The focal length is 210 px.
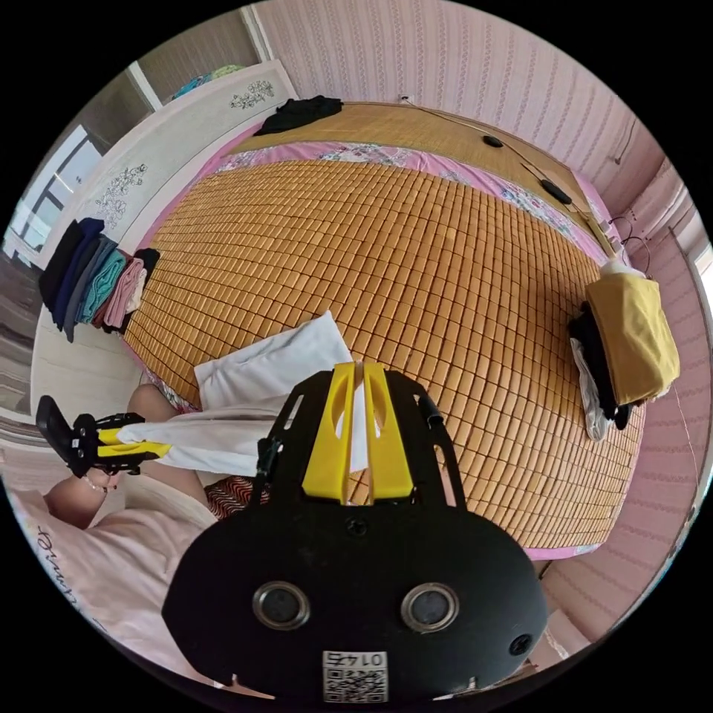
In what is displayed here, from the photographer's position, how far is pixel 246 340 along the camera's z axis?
0.375 m

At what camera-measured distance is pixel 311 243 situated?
0.417 meters

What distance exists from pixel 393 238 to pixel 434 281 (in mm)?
136

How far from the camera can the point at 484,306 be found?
1.147 feet

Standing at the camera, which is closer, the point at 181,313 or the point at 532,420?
the point at 532,420

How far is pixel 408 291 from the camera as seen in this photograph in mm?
370

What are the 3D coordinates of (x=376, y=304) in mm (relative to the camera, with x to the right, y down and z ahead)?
(34, -109, 371)

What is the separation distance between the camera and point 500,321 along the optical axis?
1.119ft

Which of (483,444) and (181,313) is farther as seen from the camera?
(181,313)

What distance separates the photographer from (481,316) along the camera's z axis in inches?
13.62

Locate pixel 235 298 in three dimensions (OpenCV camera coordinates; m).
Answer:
(-0.271, -0.143, 0.399)

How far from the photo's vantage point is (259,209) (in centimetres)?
46.3

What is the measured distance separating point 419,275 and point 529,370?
0.282 m

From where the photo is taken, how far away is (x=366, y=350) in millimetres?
353

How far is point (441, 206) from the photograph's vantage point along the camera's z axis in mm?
414

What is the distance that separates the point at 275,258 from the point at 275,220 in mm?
137

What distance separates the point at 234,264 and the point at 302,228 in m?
0.190

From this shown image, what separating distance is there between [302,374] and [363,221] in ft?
1.211

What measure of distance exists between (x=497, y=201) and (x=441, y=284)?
395 millimetres

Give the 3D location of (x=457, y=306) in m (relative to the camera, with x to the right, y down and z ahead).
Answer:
(0.183, -0.107, 0.353)
